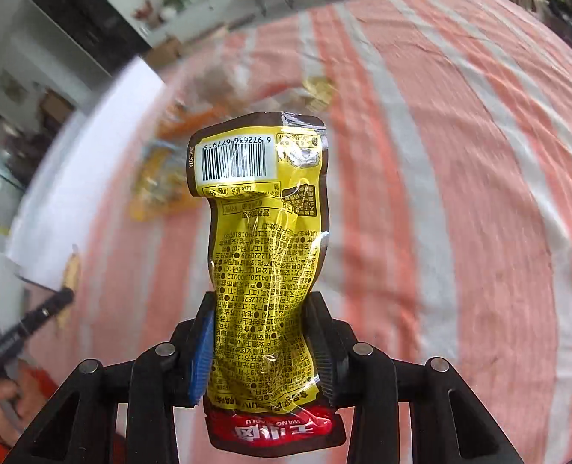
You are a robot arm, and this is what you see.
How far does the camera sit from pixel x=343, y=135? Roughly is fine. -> Around 0.22 metres.
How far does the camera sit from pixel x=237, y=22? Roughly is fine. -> Around 2.02 metres.
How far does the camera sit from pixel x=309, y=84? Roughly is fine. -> Around 0.28 metres.
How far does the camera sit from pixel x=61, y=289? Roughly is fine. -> Around 0.30 metres.
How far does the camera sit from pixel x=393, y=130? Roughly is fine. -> Around 0.21 metres.
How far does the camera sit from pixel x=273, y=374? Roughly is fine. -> Around 0.09 metres.
